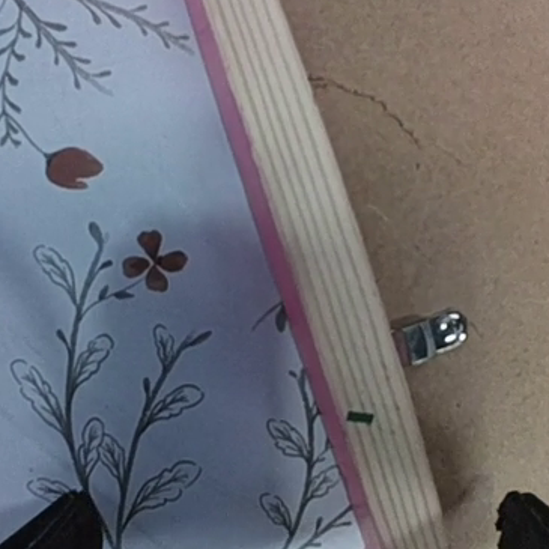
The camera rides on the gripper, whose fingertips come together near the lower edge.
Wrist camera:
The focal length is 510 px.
How much should the hand move up or down, in its own frame, to line up with the small metal clip at (x=423, y=339) in millimetres? Just the number. Count up as positive. 32
Quick check: fingertips to the small metal clip at (x=423, y=339), along the approach axis, how far in millimetres? Just the number. 21
Tell me the sideways distance I'd have to cover to line up with the small metal clip at (x=423, y=339). In millimetres, please. Just the number. Use signs: + is left. -25
